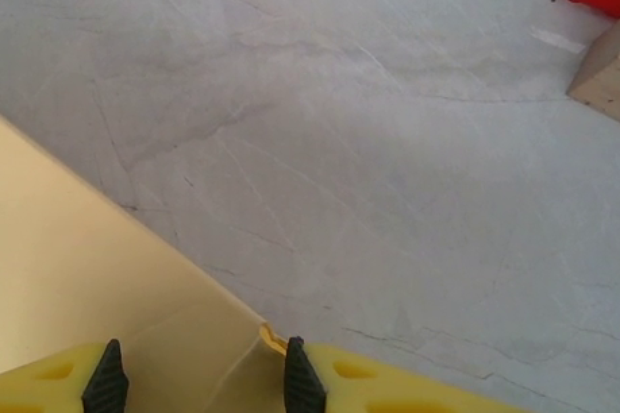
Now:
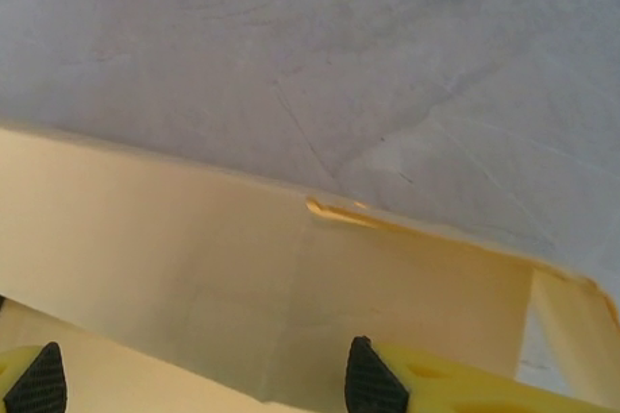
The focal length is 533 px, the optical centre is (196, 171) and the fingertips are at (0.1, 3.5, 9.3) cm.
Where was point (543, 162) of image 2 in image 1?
[294, 184]
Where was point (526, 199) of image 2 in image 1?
[278, 212]
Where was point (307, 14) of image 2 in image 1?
[134, 33]
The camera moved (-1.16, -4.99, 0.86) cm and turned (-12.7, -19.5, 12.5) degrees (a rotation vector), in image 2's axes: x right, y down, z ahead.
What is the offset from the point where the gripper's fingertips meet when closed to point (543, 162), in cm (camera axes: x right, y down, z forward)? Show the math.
In image 1: (294, 184)
Lens distortion: small
Corrected for the turn = (294, 184) rotated by (12.7, 19.5, -12.5) degrees = (494, 10)
Shift in y = 10 - 162 = -152 px
Pixels from centre = 10 - 171 = -161 px
Depth = (focal length · move down - pixels from centre · move ahead) / shift = (533 · (-4.99) - (-161) · 0.86) / (-152) = (-2659.67 - (-138.46)) / (-152) = -2521.21 / (-152) = 16.6 cm
Right of the camera ≈ 11.0 cm
Down from the camera ≈ -0.3 cm
Offset = (right, down, depth) - fingertips = (11.0, -0.3, 16.6) - (0.1, 3.5, 9.3) = (10.9, -3.8, 7.3) cm
Would the fingertips close on that exact spot? no
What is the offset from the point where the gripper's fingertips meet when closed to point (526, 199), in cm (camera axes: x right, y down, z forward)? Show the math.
In image 1: (278, 212)
Lens distortion: small
Corrected for the turn = (278, 212) rotated by (12.7, 19.5, -12.5) degrees = (478, 47)
Shift in y = 47 - 199 = -152 px
Pixels from centre = 47 - 171 = -124 px
Depth = (focal length · move down - pixels from centre · move ahead) / shift = (533 · (-4.99) - (-124) · 0.86) / (-152) = (-2659.67 - (-106.64)) / (-152) = -2553.03 / (-152) = 16.8 cm
Right of the camera = (x - centre x) · depth / focal length = (526 - 196) · 16.8 / 533 = 10.4 cm
Down from the camera = (y - centre y) · depth / focal length = (199 - 171) · 16.8 / 533 = 0.9 cm
Offset = (right, down, depth) - fingertips = (10.4, 0.9, 16.8) - (0.1, 3.5, 9.3) = (10.3, -2.6, 7.5) cm
Would the fingertips close on that exact spot? no
